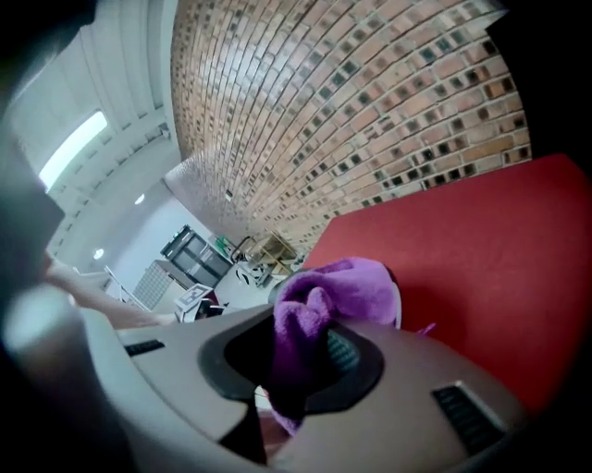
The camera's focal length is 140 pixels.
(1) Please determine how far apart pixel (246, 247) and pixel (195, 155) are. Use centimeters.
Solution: I get 149.7 centimeters.
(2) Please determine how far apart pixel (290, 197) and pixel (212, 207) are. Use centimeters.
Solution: I get 229.8 centimeters.
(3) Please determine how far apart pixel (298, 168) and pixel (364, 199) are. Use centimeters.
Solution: I get 42.4 centimeters.
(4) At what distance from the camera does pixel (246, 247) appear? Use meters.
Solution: Depth: 2.186 meters.
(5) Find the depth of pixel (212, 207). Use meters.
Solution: It's roughly 2.597 meters from the lens.
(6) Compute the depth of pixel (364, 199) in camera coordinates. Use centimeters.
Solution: I'd say 69.4 centimeters.
